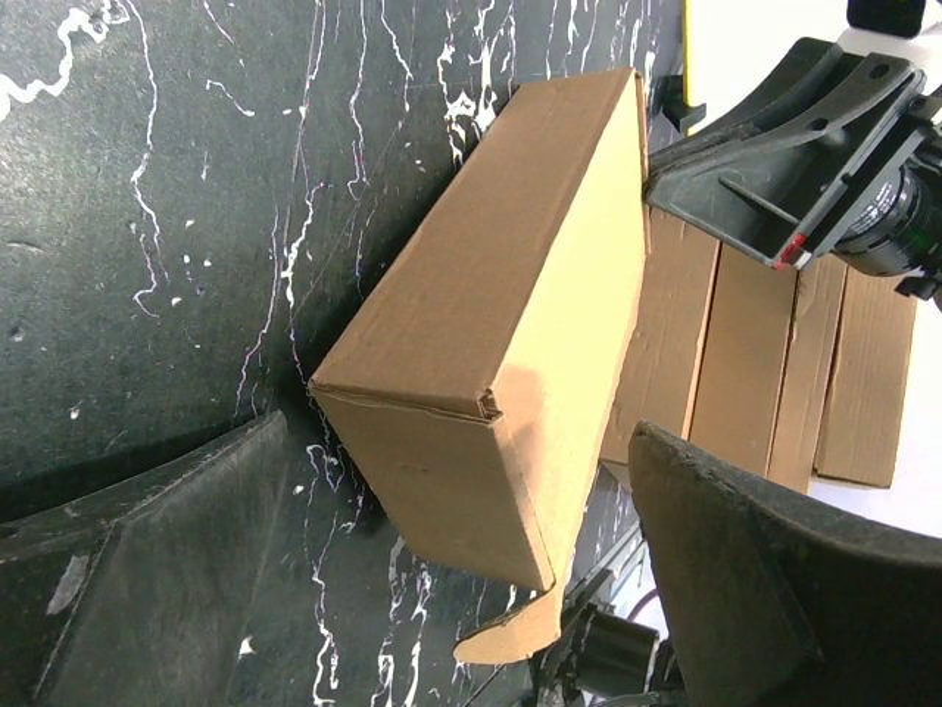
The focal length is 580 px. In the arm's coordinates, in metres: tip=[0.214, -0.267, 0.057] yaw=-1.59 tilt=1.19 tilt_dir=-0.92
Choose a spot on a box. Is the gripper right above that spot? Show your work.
Box: pixel (655, 391)
Going straight down, the gripper lands at: (453, 430)
Error right in the image ≈ 0.343 m
Error up in the image ≈ -0.087 m (measured in the arm's xy plane; from this camera angle, the point appears above the landing spot)
Image right, in the arm's axes = (cos(yaw), sin(yaw)) = (cos(-1.59), sin(-1.59)) = (-0.019, -1.000)
Image up, in the arm's axes = (-sin(yaw), cos(yaw)) = (1.000, -0.019)
Move = error right × image right + error up × image up = 0.343 × (-0.019, -1.000) + (-0.087) × (1.000, -0.019) = (-0.094, -0.341) m
Goal = tip + move = (0.214, -0.267) + (-0.094, -0.341) = (0.120, -0.608) m
Length of the move = √((-0.094)² + (-0.341)²) = 0.354 m
Lined up (within 0.02 m)? 0.354 ≥ 0.02, so no
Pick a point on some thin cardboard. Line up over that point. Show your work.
Thin cardboard: pixel (819, 298)
Going straight down, the gripper lands at: (453, 430)
Error right in the image ≈ 0.412 m
Error up in the image ≈ -0.013 m (measured in the arm's xy plane; from this camera angle, the point appears above the landing spot)
Image right, in the arm's axes = (cos(yaw), sin(yaw)) = (cos(-1.59), sin(-1.59)) = (-0.019, -1.000)
Image up, in the arm's axes = (-sin(yaw), cos(yaw)) = (1.000, -0.019)
Move = error right × image right + error up × image up = 0.412 × (-0.019, -1.000) + (-0.013) × (1.000, -0.019) = (-0.021, -0.412) m
Goal = tip + move = (0.214, -0.267) + (-0.021, -0.412) = (0.193, -0.679) m
Length of the move = √((-0.021)² + (-0.412)²) = 0.413 m
Lined up before moving (within 0.02 m)? 0.413 ≥ 0.02, so no
